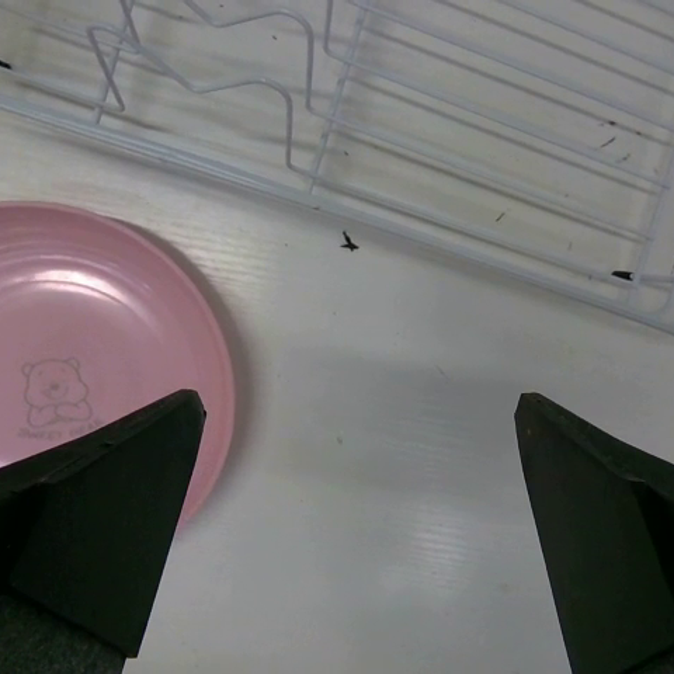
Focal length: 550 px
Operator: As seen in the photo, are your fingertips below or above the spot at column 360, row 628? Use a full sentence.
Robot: In the photo, the fingertips are above the spot at column 360, row 628.
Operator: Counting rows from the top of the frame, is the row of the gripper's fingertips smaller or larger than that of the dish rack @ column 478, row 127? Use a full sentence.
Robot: The row number is larger for the gripper's fingertips.
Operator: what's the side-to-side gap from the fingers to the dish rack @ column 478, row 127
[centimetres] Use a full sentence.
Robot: I need to move sideways to line up with the dish rack @ column 478, row 127, and the move is 6.1 cm to the right.
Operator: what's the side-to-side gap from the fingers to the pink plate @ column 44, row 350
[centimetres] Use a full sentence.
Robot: I need to move sideways to line up with the pink plate @ column 44, row 350, and the move is 17.5 cm to the left.
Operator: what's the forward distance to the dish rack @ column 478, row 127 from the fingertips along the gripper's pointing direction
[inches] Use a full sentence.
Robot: To be level with the dish rack @ column 478, row 127, the gripper must still advance 8.4 in.
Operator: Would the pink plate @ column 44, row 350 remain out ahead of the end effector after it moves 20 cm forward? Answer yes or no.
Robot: No
